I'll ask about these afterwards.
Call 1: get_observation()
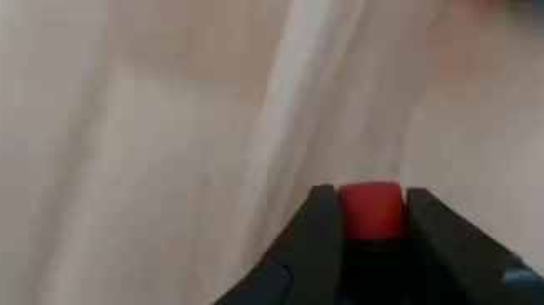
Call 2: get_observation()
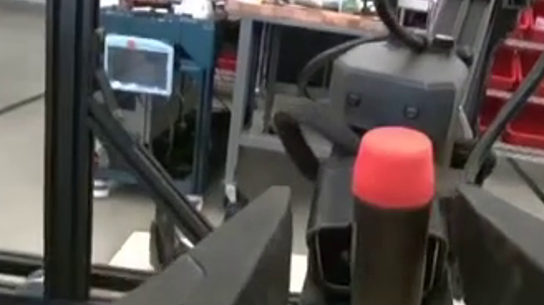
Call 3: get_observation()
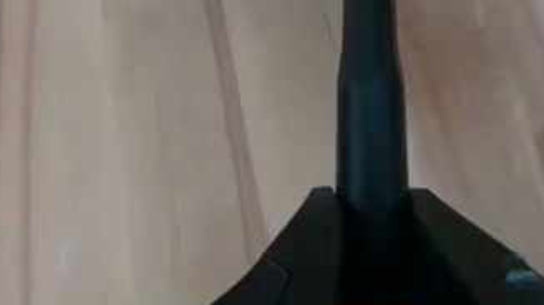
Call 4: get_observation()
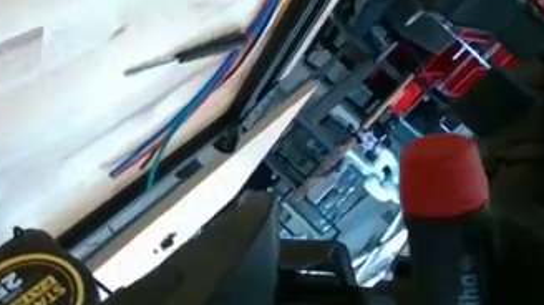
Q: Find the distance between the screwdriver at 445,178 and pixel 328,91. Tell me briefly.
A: Straight-line distance, the screwdriver at 445,178 to pixel 328,91: 390.1 centimeters.
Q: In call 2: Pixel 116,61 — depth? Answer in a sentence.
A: The range from the camera to pixel 116,61 is 225.7 centimeters.
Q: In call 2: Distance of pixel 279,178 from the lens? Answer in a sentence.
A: The distance between the lens and pixel 279,178 is 284.8 centimeters.
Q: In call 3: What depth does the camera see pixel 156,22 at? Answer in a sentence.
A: Seen from the camera, pixel 156,22 lies at a depth of 19.1 centimeters.
